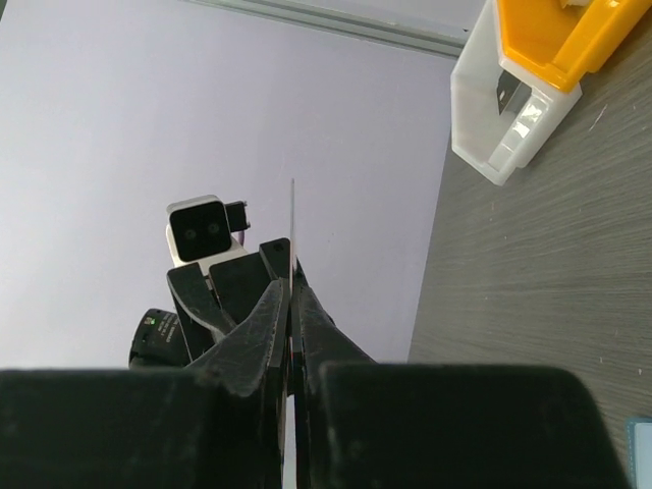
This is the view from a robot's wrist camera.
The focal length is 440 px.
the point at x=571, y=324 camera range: 0.359 metres
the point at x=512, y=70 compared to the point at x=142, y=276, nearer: The point at x=512, y=70
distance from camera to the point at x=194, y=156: 0.839 metres
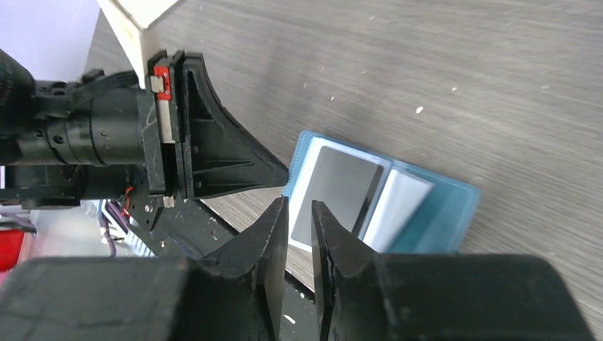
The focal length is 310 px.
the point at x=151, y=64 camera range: 0.178 metres
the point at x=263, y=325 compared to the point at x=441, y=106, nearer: The point at x=263, y=325
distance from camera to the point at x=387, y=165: 0.251 metres
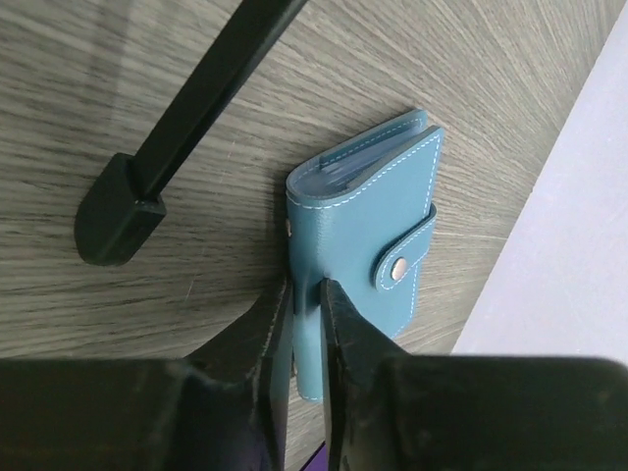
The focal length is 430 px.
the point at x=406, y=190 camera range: 0.155 metres
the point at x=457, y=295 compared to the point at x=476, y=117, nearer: The point at x=476, y=117
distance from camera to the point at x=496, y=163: 0.279 metres
